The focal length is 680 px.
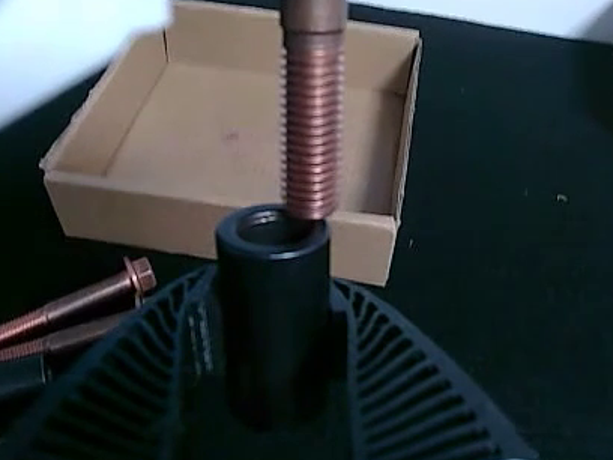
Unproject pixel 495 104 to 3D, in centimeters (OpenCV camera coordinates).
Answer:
(11.4, -7.6, 40.6)

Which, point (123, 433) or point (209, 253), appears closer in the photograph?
point (123, 433)

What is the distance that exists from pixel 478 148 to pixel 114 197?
0.20 metres

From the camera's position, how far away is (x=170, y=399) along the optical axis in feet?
0.32

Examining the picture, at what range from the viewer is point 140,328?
110 millimetres

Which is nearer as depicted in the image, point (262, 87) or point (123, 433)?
point (123, 433)

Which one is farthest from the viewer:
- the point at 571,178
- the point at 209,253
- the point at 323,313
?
the point at 571,178

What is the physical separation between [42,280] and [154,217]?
0.187ft

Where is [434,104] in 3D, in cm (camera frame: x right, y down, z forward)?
(7.8, -7.6, 40.4)

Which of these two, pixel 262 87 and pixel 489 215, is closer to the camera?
pixel 489 215

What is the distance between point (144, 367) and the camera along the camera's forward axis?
0.335ft

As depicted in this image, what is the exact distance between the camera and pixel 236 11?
0.38 m

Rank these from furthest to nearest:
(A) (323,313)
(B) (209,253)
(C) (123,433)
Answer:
(B) (209,253) → (A) (323,313) → (C) (123,433)

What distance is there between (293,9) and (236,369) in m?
0.07

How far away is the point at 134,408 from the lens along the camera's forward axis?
0.307 ft

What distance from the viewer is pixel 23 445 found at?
8.5 cm

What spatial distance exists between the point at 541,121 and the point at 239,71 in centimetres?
18.4

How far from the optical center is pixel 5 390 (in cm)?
25.5

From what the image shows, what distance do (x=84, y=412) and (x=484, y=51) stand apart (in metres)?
0.41

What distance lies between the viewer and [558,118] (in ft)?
1.31

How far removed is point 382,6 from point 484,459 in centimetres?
43.6

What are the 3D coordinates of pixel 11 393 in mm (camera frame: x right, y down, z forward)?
(-108, 59, 255)

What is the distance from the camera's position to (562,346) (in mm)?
291
